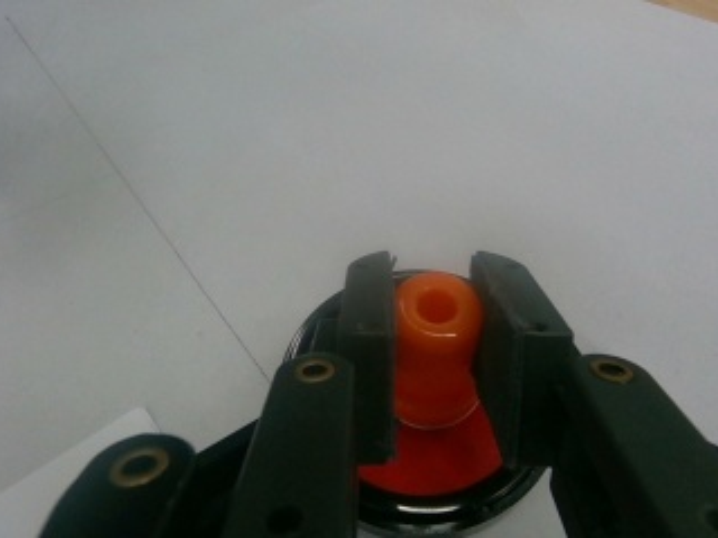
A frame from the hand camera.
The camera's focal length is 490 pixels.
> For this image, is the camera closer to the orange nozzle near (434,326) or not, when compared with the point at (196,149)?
yes
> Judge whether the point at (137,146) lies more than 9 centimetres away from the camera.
yes
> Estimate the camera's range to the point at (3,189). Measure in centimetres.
19.9 centimetres
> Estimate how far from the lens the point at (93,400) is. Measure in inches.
5.4 inches
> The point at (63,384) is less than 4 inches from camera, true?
no
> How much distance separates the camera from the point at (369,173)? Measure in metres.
0.190 metres
